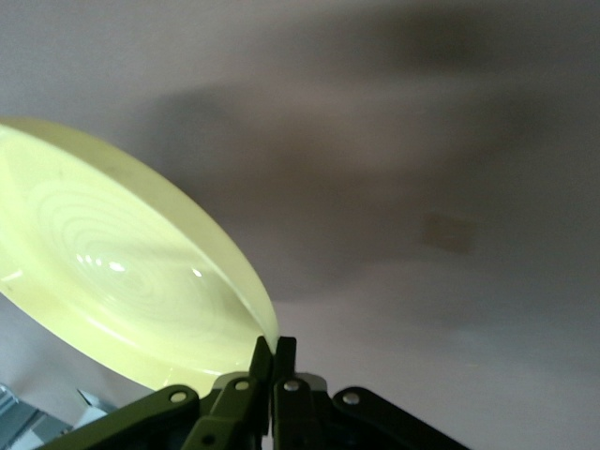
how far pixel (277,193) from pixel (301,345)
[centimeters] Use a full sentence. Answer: The direct distance between pixel (277,193) and pixel (301,345) works out to 16.0 centimeters.
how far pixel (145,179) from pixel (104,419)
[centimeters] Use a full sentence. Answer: The direct distance between pixel (145,179) and pixel (104,419) works out to 7.0 centimeters.
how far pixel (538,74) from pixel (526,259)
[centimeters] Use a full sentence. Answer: The direct distance between pixel (538,74) and pixel (526,259) works out to 10.0 centimeters.
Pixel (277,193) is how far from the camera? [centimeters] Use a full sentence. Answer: Pixel (277,193) has a depth from the camera of 25.7 centimeters.
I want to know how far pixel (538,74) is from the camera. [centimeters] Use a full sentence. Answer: The z-distance from the camera to pixel (538,74) is 15.9 centimeters.
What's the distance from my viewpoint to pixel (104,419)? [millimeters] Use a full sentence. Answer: Measured from the camera, pixel (104,419) is 100 millimeters away.
